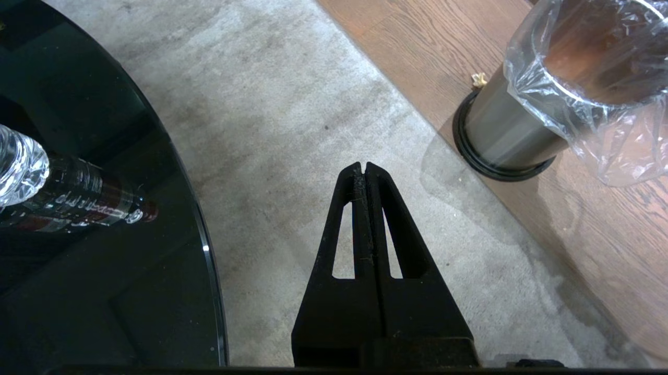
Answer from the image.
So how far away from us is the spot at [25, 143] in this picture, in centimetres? That's 28.3cm.
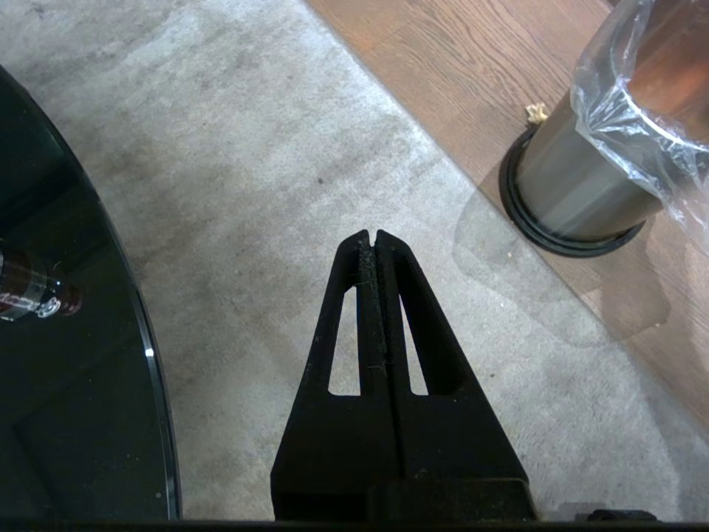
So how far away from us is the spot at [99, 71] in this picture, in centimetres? That's 83.3cm.
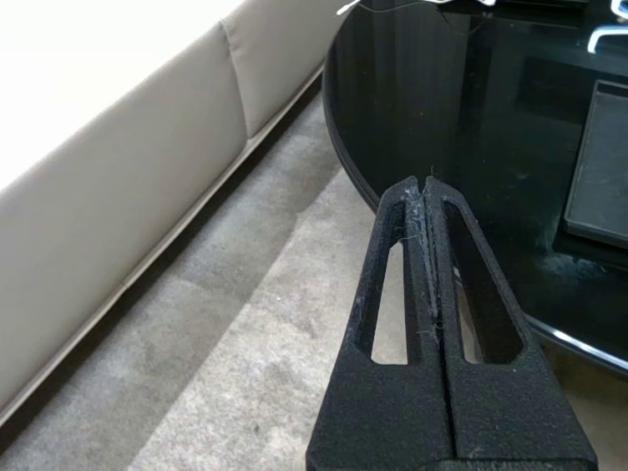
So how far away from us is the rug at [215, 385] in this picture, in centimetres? That's 90.5cm.
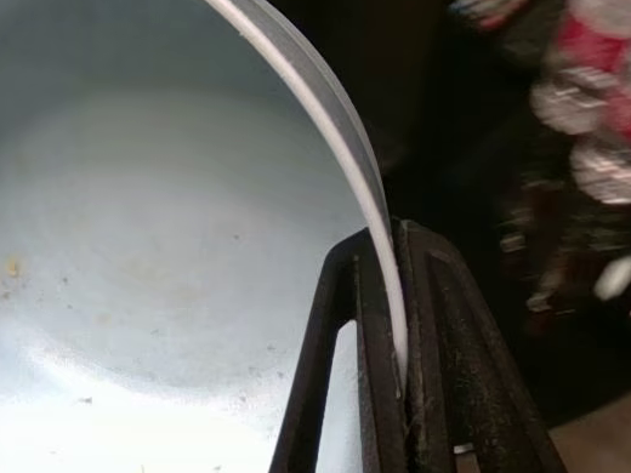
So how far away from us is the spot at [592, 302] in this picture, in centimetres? That's 52.5cm.
